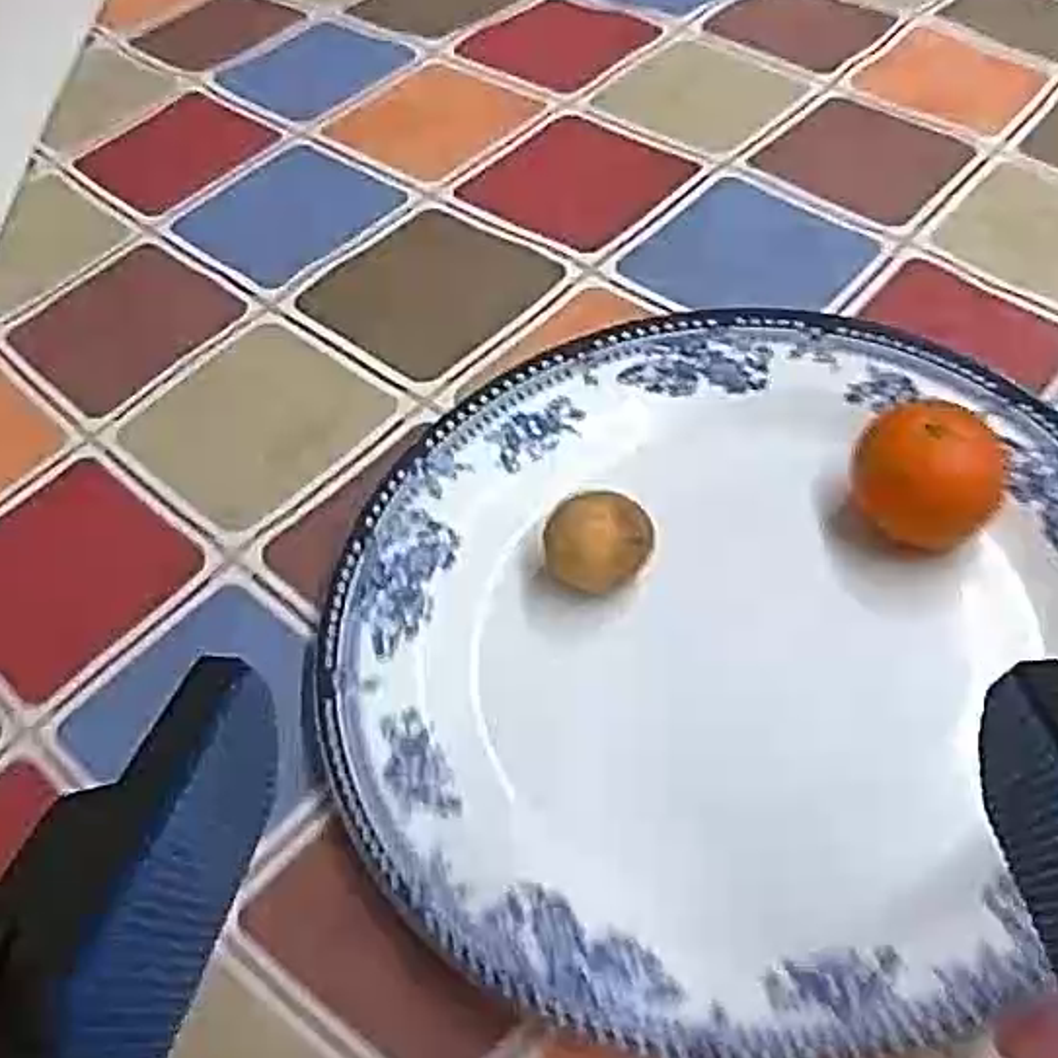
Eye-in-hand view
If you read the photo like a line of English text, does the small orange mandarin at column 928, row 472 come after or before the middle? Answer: after
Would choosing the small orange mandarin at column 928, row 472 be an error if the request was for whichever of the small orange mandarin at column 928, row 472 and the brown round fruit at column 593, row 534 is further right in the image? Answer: no
